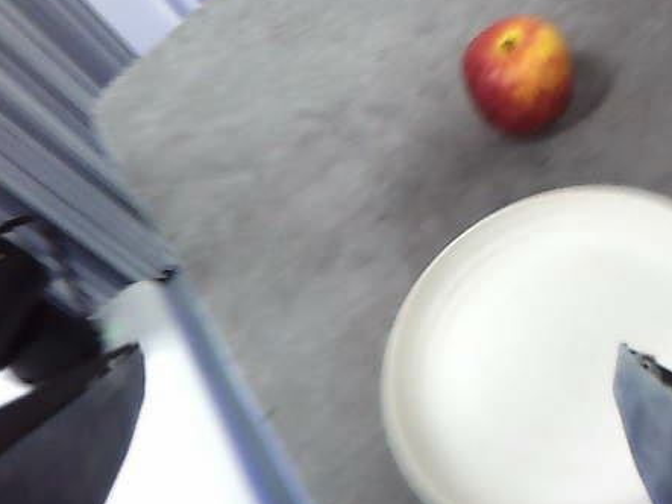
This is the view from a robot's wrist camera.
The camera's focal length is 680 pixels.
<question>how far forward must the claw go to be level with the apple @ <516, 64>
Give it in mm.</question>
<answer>334 mm in the pointing direction.</answer>
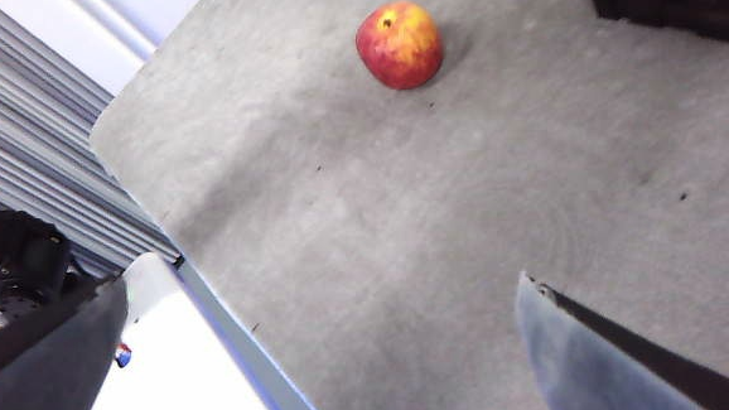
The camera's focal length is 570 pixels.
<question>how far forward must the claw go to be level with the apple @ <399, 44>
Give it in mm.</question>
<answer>372 mm in the pointing direction.</answer>
